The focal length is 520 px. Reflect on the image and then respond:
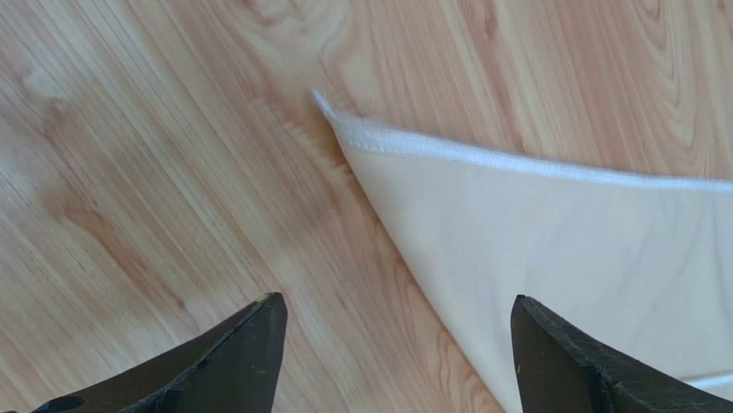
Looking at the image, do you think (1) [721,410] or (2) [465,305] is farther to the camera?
(2) [465,305]

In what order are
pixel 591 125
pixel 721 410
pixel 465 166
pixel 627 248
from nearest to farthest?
pixel 721 410 → pixel 465 166 → pixel 591 125 → pixel 627 248

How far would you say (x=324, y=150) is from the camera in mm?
203

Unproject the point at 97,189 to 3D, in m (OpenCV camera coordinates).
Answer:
(-0.084, -0.005, 0.169)

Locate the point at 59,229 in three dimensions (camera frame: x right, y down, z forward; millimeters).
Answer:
(-94, 7, 165)

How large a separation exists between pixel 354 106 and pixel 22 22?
107 mm

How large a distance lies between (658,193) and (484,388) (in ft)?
0.526

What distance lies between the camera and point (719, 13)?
1.044ft

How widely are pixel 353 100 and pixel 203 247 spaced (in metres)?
0.079

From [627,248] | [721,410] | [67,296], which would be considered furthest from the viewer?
[627,248]

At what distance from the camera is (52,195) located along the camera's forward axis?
16.3 centimetres

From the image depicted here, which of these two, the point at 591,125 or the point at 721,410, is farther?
the point at 591,125

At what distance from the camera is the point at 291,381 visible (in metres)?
0.205

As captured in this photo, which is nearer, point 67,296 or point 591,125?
point 67,296

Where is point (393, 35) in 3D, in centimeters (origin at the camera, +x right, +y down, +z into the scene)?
(1.1, -6.8, 21.3)

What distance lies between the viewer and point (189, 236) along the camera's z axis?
0.600 feet

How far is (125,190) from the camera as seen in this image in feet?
0.567

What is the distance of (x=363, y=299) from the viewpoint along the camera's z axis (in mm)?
217

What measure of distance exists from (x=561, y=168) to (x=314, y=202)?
0.135 m

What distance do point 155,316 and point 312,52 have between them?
0.109 meters

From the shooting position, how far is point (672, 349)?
33.2 cm

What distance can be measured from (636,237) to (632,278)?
0.025m

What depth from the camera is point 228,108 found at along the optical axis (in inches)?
7.31
